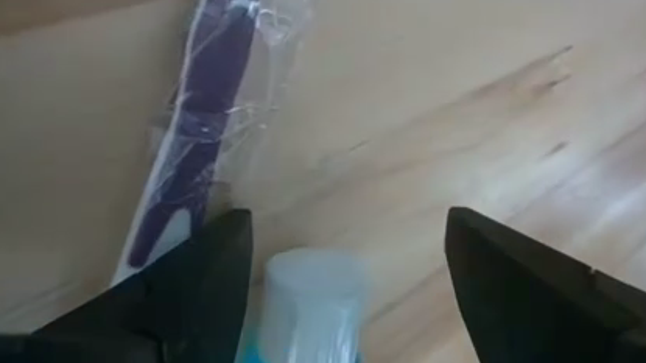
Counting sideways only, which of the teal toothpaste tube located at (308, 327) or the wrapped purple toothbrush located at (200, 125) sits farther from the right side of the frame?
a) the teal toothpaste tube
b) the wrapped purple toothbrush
b
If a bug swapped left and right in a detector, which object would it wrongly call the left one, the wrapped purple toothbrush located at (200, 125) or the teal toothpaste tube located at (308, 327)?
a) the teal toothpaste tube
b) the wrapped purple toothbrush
a
